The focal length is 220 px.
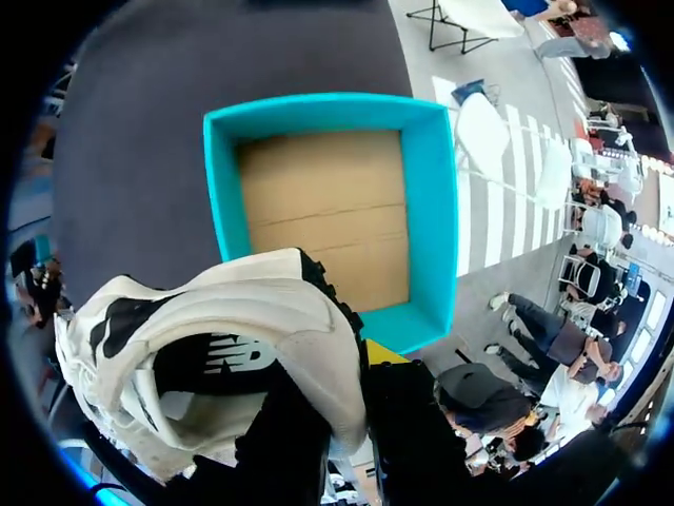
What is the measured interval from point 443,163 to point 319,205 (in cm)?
20.4

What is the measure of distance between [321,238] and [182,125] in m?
0.34

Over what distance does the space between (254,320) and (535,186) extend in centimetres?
253.8

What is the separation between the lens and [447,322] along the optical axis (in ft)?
1.10

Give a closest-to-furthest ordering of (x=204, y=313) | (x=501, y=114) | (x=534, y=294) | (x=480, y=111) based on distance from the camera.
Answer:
(x=204, y=313) → (x=480, y=111) → (x=501, y=114) → (x=534, y=294)

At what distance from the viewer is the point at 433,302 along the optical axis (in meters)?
0.37

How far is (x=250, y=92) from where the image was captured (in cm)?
26.7

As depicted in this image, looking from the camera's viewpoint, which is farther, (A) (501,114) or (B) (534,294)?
(B) (534,294)

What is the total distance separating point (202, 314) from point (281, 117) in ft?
0.83

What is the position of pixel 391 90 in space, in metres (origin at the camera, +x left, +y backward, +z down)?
(-0.076, -0.329, -0.323)

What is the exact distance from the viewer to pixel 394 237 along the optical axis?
40.9 cm

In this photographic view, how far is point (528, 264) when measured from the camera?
74.09 inches

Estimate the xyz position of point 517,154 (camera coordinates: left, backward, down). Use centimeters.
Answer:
(-147.4, -139.3, -93.0)

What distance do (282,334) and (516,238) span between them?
89.34 inches

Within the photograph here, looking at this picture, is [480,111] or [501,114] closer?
[480,111]

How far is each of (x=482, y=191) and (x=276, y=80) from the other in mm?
1594

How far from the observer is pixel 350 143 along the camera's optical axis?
33.6 centimetres

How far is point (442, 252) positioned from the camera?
0.32m

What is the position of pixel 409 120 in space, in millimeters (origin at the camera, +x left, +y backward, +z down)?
(-91, -292, -218)

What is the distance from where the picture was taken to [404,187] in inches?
15.11

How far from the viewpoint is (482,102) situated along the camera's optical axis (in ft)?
2.39

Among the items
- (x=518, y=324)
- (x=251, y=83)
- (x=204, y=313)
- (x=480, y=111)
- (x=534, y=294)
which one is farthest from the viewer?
(x=534, y=294)
